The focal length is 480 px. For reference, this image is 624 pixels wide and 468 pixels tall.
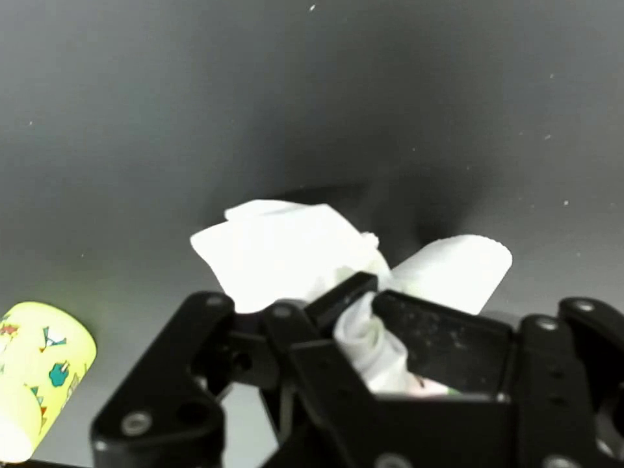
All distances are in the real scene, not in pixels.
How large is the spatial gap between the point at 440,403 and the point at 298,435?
0.03 meters

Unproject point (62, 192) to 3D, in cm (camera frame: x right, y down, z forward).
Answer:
(-17.0, -2.9, 31.3)

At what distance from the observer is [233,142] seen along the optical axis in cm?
26.8

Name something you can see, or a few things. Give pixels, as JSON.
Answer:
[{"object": "towel", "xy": [290, 256]}]

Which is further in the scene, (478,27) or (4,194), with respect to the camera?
(4,194)

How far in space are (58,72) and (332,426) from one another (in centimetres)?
26.3

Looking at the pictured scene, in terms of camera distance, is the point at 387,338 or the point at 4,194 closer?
the point at 387,338

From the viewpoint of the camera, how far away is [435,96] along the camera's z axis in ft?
0.77

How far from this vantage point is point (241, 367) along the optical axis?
0.10 metres

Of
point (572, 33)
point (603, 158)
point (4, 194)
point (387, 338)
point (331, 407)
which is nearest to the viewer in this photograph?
point (331, 407)

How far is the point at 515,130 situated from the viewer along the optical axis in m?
0.24

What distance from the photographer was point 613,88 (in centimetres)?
22.1

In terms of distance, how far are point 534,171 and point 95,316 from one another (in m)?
0.34

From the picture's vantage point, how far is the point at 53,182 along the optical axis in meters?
0.31

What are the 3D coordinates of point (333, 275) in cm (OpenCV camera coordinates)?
(0.7, 1.5, 17.1)

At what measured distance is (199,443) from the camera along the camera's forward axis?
0.08 metres

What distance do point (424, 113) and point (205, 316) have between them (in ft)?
0.56

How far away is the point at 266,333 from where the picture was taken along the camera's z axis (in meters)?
0.12
